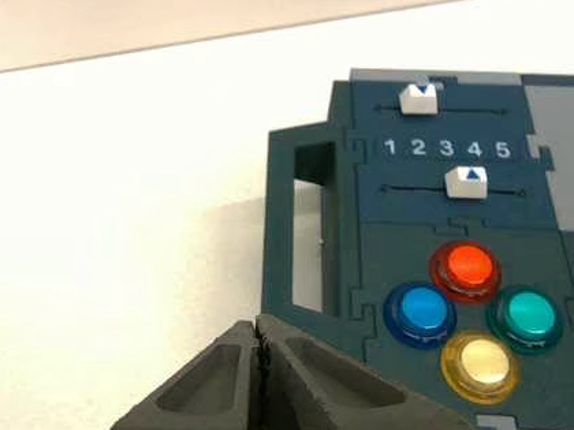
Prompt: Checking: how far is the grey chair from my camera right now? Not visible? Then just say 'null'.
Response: null

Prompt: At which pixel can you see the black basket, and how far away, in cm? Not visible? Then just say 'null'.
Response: null

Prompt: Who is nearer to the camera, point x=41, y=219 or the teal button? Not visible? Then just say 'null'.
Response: The teal button

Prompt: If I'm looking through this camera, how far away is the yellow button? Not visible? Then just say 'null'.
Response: 26.0 cm

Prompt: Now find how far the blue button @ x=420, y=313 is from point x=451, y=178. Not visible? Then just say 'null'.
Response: 7.8 cm

